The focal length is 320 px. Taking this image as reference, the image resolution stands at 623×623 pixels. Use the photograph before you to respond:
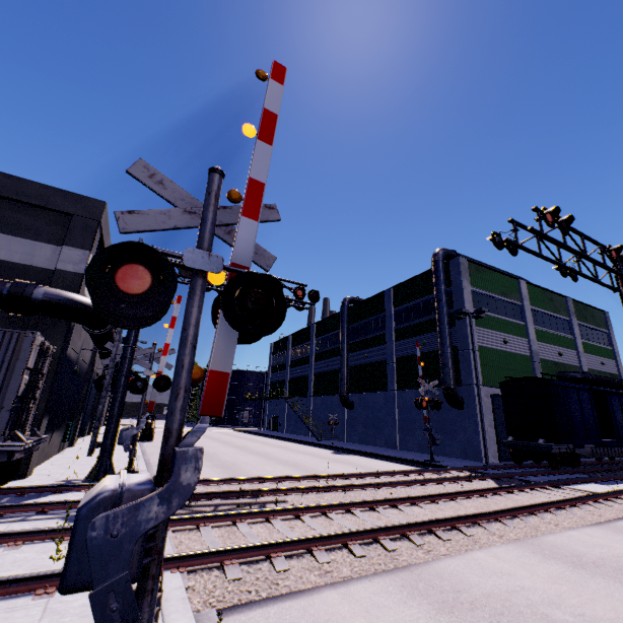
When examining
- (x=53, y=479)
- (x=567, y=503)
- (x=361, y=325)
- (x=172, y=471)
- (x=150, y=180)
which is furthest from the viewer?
(x=361, y=325)

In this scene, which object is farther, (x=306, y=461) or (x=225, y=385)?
(x=306, y=461)

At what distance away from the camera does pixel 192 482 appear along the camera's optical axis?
2.79m

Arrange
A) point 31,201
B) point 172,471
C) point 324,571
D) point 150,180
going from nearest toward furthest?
1. point 172,471
2. point 150,180
3. point 324,571
4. point 31,201

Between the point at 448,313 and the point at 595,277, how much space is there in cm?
1175

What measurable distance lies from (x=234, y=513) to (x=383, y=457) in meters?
17.9

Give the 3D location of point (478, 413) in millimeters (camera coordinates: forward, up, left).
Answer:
(22002, -6917, -11348)

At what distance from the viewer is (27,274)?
1255 centimetres

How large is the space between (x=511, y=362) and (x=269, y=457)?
65.4ft

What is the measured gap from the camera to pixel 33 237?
12935 mm

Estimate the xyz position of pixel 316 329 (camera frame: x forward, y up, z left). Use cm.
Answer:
(4549, -247, -67)

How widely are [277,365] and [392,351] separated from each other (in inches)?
1123

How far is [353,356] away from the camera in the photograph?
119ft

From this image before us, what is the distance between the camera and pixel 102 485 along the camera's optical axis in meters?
2.67

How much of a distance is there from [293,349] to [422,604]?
4656cm

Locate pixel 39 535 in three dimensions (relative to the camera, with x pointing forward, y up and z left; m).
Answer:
(5.99, -4.06, 4.95)

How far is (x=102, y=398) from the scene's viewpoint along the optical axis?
37.4 feet

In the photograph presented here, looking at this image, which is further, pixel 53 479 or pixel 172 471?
pixel 53 479

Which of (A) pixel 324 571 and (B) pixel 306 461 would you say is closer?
(A) pixel 324 571

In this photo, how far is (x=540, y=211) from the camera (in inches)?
408

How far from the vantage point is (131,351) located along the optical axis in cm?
1234

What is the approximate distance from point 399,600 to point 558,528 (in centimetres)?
646

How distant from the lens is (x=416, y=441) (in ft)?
86.3
